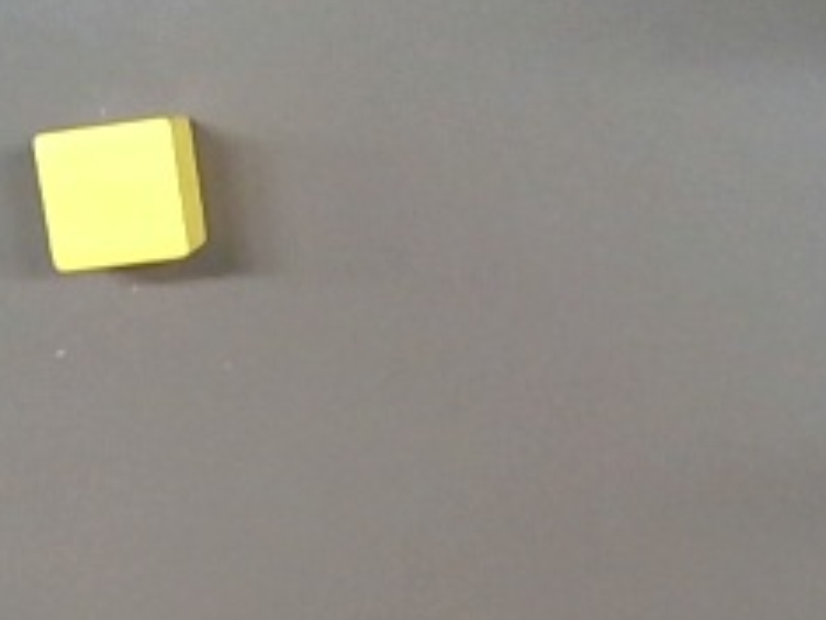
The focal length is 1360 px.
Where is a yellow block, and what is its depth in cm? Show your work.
Location: (117, 183)
Endpoints: (42, 204), (198, 185)
Apparent size = √((198 − 42)² + (204 − 185)²) = 157 px
Real size ≈ 5.6 cm
Distance = focal length × real size / apparent size = 1360 × 5.6 / 157 = 48.5 cm
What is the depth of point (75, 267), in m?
0.487
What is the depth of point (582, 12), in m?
0.501
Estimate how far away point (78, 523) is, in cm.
56.5
